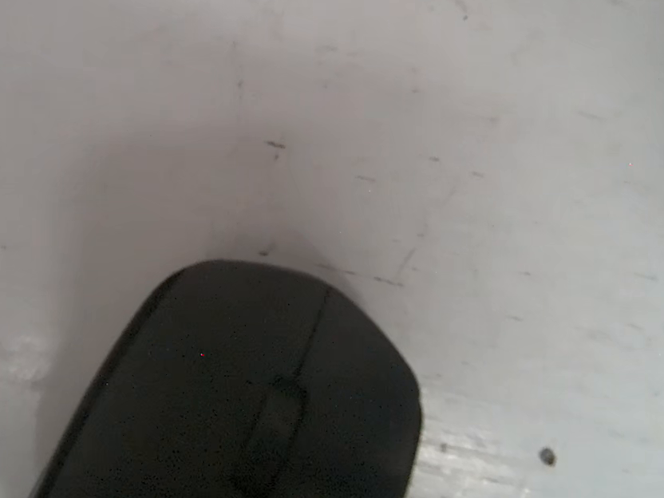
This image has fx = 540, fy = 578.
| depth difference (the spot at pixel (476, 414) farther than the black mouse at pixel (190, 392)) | 4 cm |
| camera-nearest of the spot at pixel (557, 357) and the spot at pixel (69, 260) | the spot at pixel (69, 260) |
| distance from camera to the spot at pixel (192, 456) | 8 cm |
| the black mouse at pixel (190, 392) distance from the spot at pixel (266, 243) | 3 cm |
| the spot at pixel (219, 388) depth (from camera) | 8 cm |
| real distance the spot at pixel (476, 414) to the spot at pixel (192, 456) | 6 cm |
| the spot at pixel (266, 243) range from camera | 10 cm |
